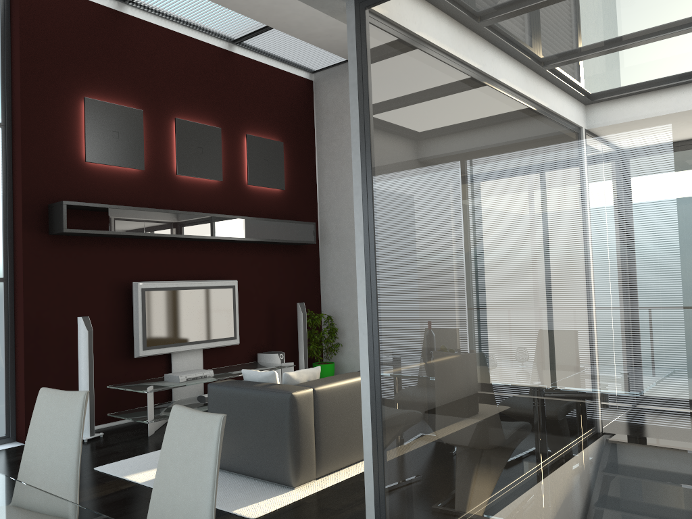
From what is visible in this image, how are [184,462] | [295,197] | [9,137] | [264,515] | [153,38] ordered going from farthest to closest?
1. [295,197]
2. [153,38]
3. [9,137]
4. [264,515]
5. [184,462]

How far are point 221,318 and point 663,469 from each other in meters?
5.87

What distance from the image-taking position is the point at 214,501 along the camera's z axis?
73.1 inches

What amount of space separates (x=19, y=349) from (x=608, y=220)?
5500mm

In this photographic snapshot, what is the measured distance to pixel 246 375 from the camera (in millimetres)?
4674

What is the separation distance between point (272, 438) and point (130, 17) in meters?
5.11

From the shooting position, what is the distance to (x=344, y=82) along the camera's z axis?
8715 mm

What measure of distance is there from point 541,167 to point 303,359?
607 cm

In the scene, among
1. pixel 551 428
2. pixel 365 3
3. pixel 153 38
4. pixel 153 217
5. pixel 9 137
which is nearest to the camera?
pixel 551 428

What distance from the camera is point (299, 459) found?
4.06 meters

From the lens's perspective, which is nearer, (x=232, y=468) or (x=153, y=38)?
(x=232, y=468)

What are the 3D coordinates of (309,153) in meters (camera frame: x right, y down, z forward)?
(-0.54, -1.59, 8.95)

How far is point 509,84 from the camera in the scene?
2.31 meters

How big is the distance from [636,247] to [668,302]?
20 cm

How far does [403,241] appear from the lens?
2.61 metres

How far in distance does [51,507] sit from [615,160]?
2.13 metres

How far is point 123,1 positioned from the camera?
6.65m

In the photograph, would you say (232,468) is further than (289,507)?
Yes

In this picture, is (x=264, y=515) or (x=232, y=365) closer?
(x=264, y=515)

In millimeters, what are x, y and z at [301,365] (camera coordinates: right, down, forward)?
(-586, 1410, 7940)

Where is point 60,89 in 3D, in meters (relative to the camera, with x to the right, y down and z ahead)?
(-2.89, -1.72, 6.07)

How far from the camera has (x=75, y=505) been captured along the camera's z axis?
1.80 m

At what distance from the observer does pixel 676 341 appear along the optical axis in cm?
194
